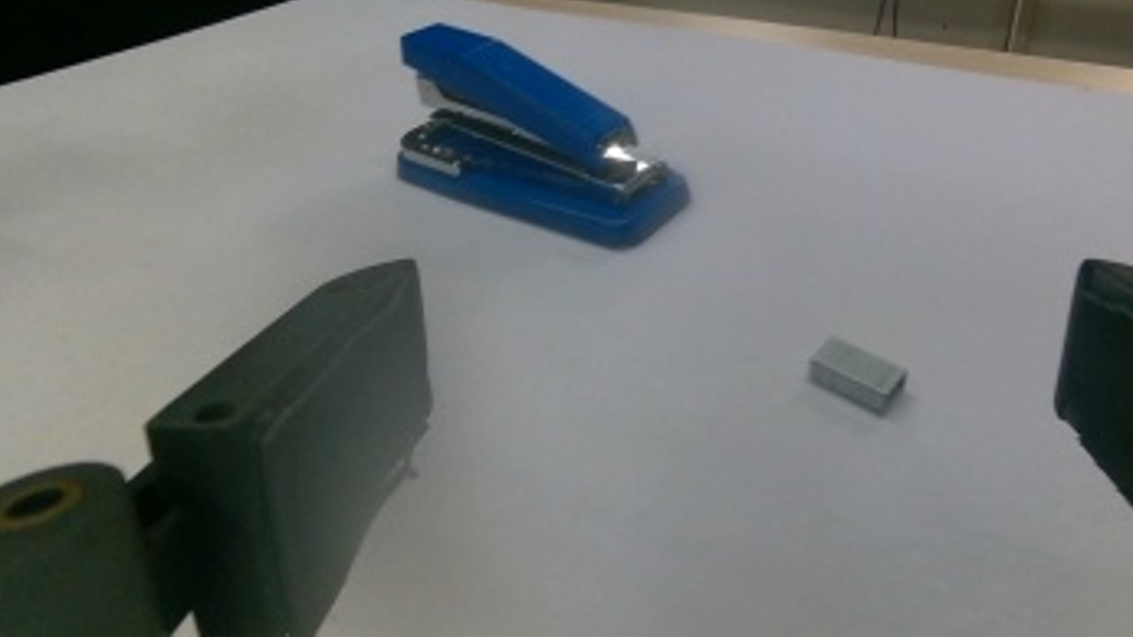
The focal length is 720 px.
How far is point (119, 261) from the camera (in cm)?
27.6
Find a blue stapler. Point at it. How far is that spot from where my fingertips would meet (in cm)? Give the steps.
Where the fingertips would meet: pixel (731, 283), depth ≈ 11.2 cm
Blue stapler: pixel (520, 149), depth ≈ 29.0 cm
Ahead = object depth - fingertip depth = 29.0 - 11.2 = 17.8 cm
Right of the fingertips ≈ -7.2 cm
Down from the fingertips ≈ -4.4 cm
Straight-line distance = sqrt(ahead^2 + right^2 + down^2) = sqrt(17.8^2 + (-7.2)^2 + (-4.4)^2) = 19.7 cm
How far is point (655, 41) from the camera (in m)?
0.46
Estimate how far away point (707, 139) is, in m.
0.34
